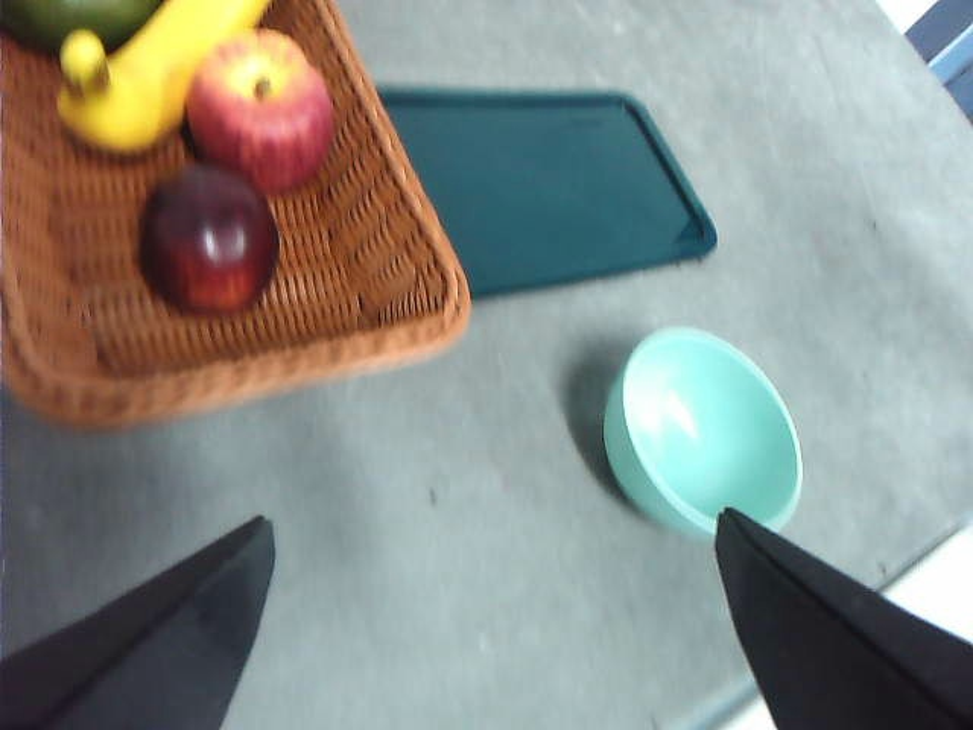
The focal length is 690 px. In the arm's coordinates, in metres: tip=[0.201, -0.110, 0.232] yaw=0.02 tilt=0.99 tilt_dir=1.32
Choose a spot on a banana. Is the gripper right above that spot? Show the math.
Banana: pixel (119, 99)
Spot straight below the gripper: (310, 700)
Error right in the picture: about -0.128 m
Error up in the picture: about 0.218 m
Picture right, in the arm's axes = (cos(yaw), sin(yaw)) = (cos(0.02), sin(0.02)) = (1.000, 0.020)
Picture up, in the arm's axes = (-sin(yaw), cos(yaw)) = (-0.020, 1.000)
Move = error right * picture right + error up * picture up = -0.128 * (1.000, 0.020) + 0.218 * (-0.020, 1.000) = (-0.132, 0.215) m
New position = tip + move = (0.201, -0.110) + (-0.132, 0.215) = (0.069, 0.105) m
Distance to move = sqrt((-0.132)^2 + 0.215^2) = 0.252 m
Lined up (within 0.02 m)? 0.252 >= 0.02, so no
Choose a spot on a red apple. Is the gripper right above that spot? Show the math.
Red apple: pixel (259, 102)
Spot straight below the gripper: (310, 700)
Error right in the picture: about -0.073 m
Error up in the picture: about 0.241 m
Picture right, in the arm's axes = (cos(yaw), sin(yaw)) = (cos(0.02), sin(0.02)) = (1.000, 0.020)
Picture up, in the arm's axes = (-sin(yaw), cos(yaw)) = (-0.020, 1.000)
Move = error right * picture right + error up * picture up = -0.073 * (1.000, 0.020) + 0.241 * (-0.020, 1.000) = (-0.078, 0.240) m
New position = tip + move = (0.201, -0.110) + (-0.078, 0.240) = (0.123, 0.130) m
Distance to move = sqrt((-0.078)^2 + 0.240^2) = 0.252 m
Lined up (within 0.02 m)? 0.252 >= 0.02, so no
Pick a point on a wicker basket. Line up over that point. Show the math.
Wicker basket: pixel (370, 292)
Spot straight below the gripper: (310, 700)
Error right in the picture: about -0.002 m
Error up in the picture: about 0.196 m
Picture right, in the arm's axes = (cos(yaw), sin(yaw)) = (cos(0.02), sin(0.02)) = (1.000, 0.020)
Picture up, in the arm's axes = (-sin(yaw), cos(yaw)) = (-0.020, 1.000)
Move = error right * picture right + error up * picture up = -0.002 * (1.000, 0.020) + 0.196 * (-0.020, 1.000) = (-0.006, 0.196) m
New position = tip + move = (0.201, -0.110) + (-0.006, 0.196) = (0.195, 0.086) m
Distance to move = sqrt((-0.006)^2 + 0.196^2) = 0.196 m
Already lined up (within 0.02 m)? 0.196 >= 0.02, so no
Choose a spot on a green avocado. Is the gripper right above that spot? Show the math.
Green avocado: pixel (38, 23)
Spot straight below the gripper: (310, 700)
Error right in the picture: about -0.182 m
Error up in the picture: about 0.279 m
Picture right, in the arm's axes = (cos(yaw), sin(yaw)) = (cos(0.02), sin(0.02)) = (1.000, 0.020)
Picture up, in the arm's axes = (-sin(yaw), cos(yaw)) = (-0.020, 1.000)
Move = error right * picture right + error up * picture up = -0.182 * (1.000, 0.020) + 0.279 * (-0.020, 1.000) = (-0.188, 0.275) m
New position = tip + move = (0.201, -0.110) + (-0.188, 0.275) = (0.013, 0.165) m
Distance to move = sqrt((-0.188)^2 + 0.275^2) = 0.333 m
Lined up (within 0.02 m)? 0.333 >= 0.02, so no
